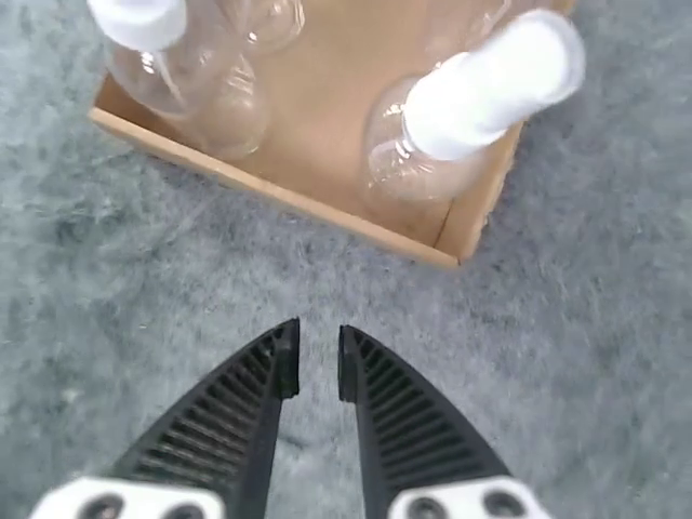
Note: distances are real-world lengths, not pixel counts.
distance between the point at (102, 332) and the point at (451, 448) = 8.0 inches
the corner bottle @ (476, 103) depth (from camera) = 4.4 inches
the point at (157, 162) vs the point at (451, 448) farther = The point at (157, 162)
the point at (146, 226)–the corner bottle @ (476, 103) distance = 7.1 inches
the point at (427, 455) depth (from camera) = 3.4 inches
the point at (146, 226) camera range = 9.4 inches
